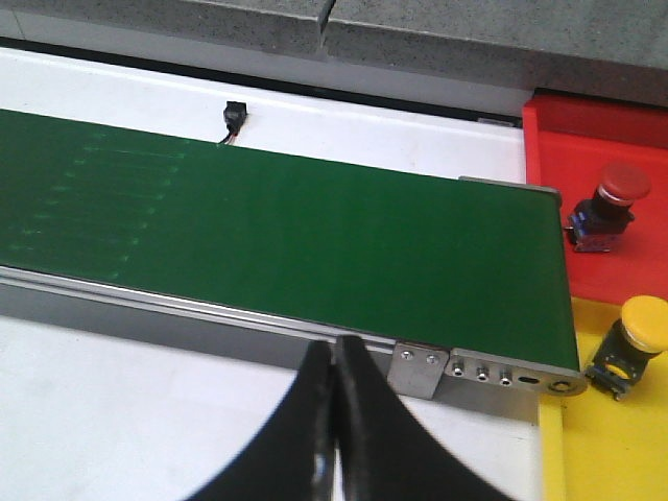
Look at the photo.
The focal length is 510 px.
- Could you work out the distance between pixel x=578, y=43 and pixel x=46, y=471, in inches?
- approx 21.9 inches
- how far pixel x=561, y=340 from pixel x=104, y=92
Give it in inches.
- Around 20.5 inches, point to point.
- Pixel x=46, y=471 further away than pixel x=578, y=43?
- no
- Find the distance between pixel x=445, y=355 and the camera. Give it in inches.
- It's roughly 12.3 inches from the lens.
